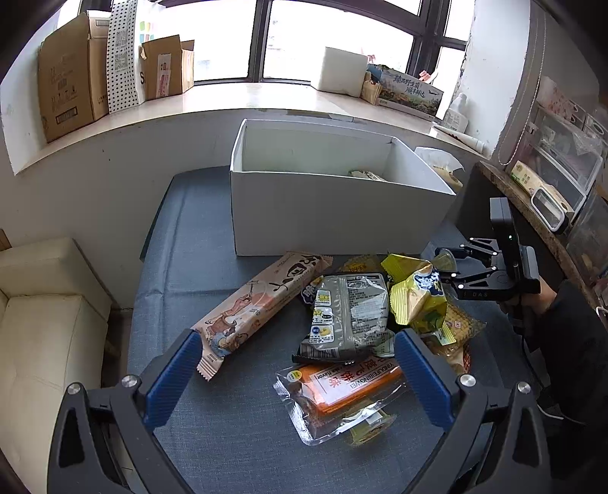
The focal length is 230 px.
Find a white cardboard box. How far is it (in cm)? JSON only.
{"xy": [334, 212], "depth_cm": 26.0}
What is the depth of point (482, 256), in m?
0.28
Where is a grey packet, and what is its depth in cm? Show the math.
Location: (349, 315)
Edge pixels: (312, 317), (387, 317)
Apparent span = 387 - 312 = 75 px
Physical span: about 7.0 cm
Distance from the camera = focal length * physical span / apparent span = 230 * 7.0 / 75 = 21.5 cm
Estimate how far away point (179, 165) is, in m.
0.41
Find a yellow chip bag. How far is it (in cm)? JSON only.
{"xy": [418, 296], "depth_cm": 19.1}
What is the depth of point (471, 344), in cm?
24.6
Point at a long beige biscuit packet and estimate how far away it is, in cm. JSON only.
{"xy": [258, 304], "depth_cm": 21.2}
